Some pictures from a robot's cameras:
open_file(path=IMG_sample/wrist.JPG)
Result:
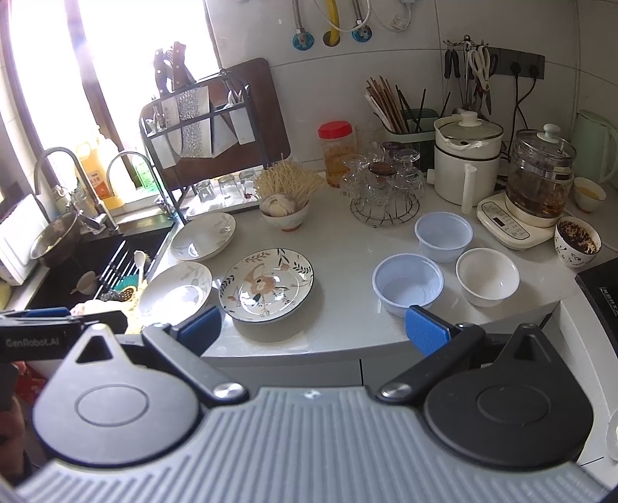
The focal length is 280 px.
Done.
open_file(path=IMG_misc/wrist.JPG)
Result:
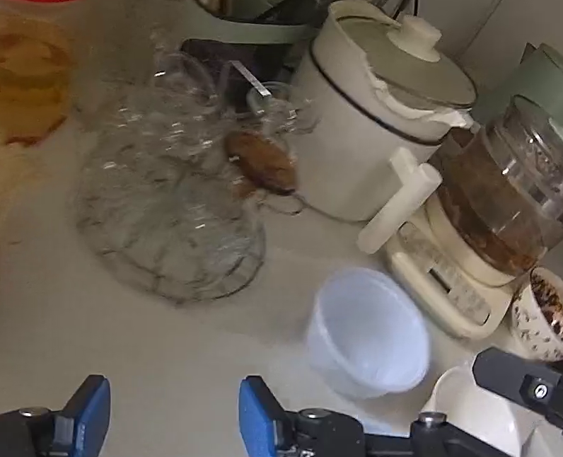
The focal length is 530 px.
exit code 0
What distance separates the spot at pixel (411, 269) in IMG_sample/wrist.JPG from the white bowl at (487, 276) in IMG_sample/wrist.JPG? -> About 151 mm, straight-line.
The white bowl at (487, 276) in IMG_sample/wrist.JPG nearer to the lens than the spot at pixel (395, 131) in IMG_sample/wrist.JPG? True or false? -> true
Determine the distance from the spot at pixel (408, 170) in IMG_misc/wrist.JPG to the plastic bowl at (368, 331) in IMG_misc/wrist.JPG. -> About 150 mm, straight-line.
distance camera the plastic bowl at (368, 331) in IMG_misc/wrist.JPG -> Its depth is about 464 mm.
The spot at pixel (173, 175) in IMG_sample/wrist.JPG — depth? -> It's about 757 mm away.
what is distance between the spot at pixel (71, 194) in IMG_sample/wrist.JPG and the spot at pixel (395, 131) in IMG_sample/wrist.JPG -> My estimate is 1317 mm.
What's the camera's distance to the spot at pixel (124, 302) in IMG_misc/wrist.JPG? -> Roughly 384 mm from the viewpoint.
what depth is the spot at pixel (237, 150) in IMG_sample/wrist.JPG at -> Approximately 698 mm.
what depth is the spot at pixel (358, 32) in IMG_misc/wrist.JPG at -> Depth: 489 mm.
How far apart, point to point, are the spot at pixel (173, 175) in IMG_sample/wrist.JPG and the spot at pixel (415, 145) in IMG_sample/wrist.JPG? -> Just about 689 mm.
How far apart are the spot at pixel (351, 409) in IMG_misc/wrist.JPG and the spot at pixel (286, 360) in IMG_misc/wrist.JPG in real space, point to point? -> ~71 mm
